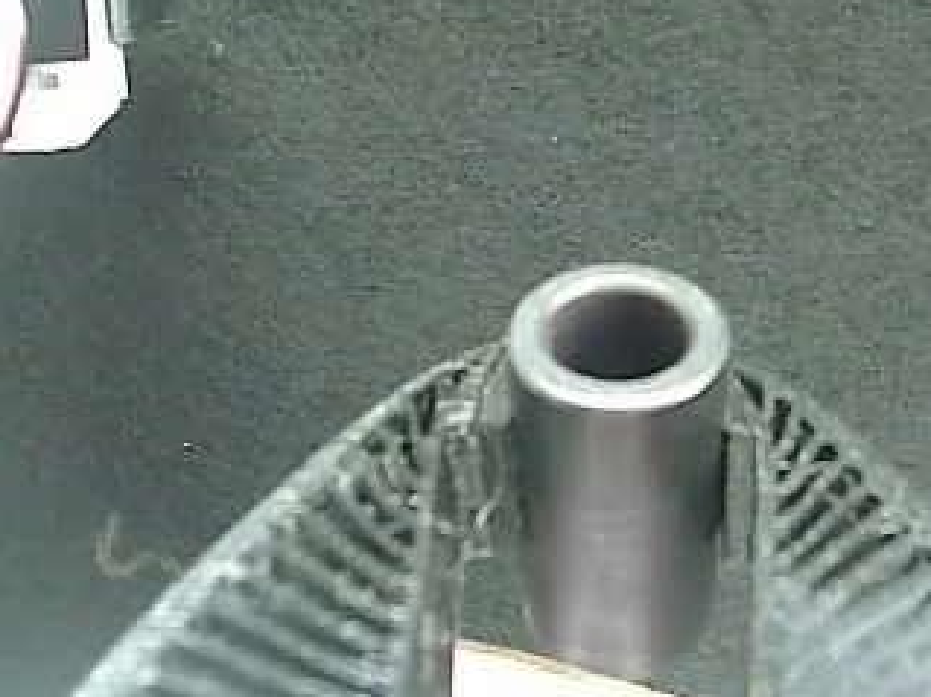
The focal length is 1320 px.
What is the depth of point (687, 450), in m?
0.12
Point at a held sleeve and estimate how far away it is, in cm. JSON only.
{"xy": [614, 517], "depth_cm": 12.0}
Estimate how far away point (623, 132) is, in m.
0.26
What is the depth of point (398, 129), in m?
0.26
